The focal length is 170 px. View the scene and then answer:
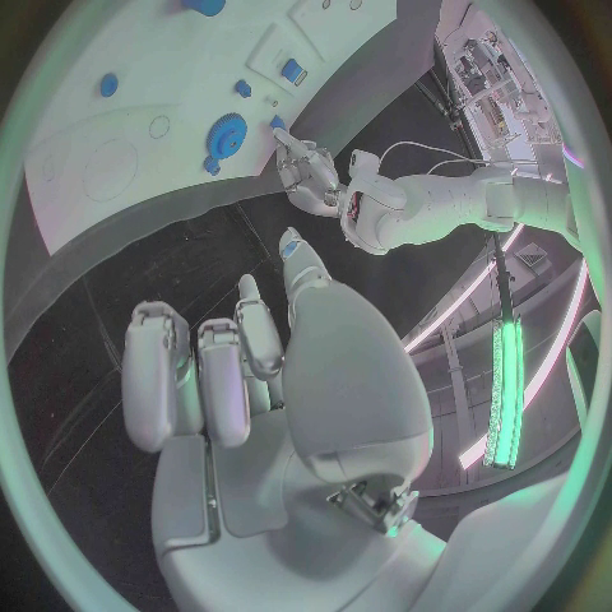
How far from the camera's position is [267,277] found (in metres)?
0.934

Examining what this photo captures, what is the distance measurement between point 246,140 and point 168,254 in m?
0.604

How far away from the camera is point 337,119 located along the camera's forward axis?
350 millimetres

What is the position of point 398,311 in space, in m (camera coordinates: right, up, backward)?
(0.685, -0.034, -1.084)

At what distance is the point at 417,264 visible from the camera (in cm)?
95.4

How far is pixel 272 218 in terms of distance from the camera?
0.890 meters

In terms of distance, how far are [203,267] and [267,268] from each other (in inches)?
13.77

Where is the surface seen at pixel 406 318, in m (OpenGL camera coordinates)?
(0.762, -0.072, -1.098)

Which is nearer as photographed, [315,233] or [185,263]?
[185,263]

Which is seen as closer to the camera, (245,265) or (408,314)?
(245,265)

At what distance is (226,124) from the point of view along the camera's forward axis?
0.532 feet

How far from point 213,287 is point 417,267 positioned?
1196 mm

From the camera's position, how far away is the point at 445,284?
99.4cm

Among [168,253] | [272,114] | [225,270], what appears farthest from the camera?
[225,270]

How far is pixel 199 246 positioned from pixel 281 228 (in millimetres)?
437

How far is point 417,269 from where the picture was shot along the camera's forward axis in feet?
3.167

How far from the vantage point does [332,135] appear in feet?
1.389
